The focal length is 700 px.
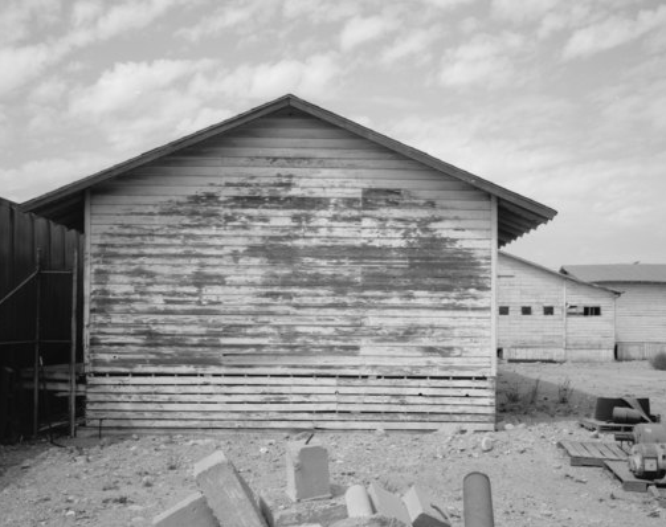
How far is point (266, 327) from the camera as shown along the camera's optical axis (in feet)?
37.7

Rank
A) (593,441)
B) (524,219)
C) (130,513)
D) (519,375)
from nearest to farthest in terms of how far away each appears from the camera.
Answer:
(130,513) → (593,441) → (524,219) → (519,375)

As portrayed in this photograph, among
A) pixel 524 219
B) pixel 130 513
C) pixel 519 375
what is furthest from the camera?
pixel 519 375

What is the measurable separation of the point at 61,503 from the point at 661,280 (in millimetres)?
29275

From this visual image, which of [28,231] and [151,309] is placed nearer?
[151,309]

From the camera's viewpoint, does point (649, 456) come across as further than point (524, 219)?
No

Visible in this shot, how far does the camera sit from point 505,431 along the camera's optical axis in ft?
37.3

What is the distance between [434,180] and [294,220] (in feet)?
7.91

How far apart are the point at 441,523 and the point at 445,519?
0.19 m

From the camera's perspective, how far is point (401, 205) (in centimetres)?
1142

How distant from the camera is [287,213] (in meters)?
11.5

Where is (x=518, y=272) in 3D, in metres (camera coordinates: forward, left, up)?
(27.87, -7.54, -0.35)

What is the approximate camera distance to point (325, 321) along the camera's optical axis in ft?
37.5

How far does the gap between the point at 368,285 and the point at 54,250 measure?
7.90 meters

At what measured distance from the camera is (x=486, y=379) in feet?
37.4

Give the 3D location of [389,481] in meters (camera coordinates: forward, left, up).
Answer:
(7.99, -0.65, -2.46)

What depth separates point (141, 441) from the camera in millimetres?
10999

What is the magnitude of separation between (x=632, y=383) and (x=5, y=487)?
17.0 m

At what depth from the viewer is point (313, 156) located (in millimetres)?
11466

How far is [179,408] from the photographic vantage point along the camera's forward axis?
11.6 m

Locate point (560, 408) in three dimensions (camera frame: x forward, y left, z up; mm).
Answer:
(14157, -4679, -2972)

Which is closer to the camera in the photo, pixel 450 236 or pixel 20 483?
pixel 20 483

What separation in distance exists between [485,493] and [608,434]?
23.8 ft
